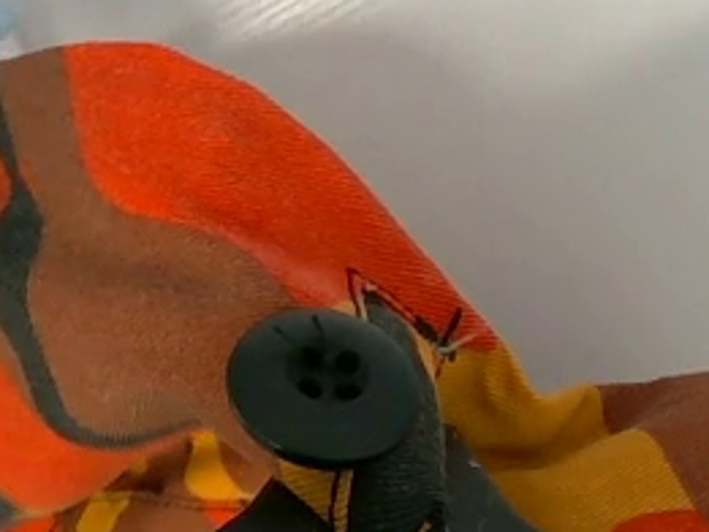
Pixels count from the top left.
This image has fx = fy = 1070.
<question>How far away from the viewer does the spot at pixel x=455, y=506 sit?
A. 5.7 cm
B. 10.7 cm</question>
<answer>B</answer>
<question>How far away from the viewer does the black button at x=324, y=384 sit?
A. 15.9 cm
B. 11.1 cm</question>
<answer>B</answer>
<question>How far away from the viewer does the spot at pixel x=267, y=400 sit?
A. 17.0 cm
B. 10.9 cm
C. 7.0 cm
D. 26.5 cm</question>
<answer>B</answer>
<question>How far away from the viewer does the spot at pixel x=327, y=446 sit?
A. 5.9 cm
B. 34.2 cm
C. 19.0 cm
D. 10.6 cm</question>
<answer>D</answer>
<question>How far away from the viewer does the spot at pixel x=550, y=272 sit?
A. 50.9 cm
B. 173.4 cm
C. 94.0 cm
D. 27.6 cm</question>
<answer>D</answer>
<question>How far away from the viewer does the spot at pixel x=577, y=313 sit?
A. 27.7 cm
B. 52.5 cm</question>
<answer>A</answer>
